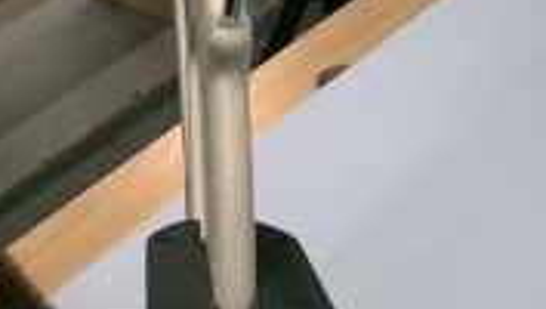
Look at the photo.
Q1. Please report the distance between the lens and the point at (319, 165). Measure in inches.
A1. Around 21.5 in.

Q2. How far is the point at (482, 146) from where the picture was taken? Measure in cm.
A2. Around 54.1 cm.

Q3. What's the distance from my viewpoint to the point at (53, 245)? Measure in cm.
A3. Around 53.4 cm.

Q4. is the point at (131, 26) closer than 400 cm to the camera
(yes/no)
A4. Yes.

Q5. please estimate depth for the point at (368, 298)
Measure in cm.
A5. Around 44.2 cm.

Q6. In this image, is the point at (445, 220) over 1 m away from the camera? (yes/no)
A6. No.

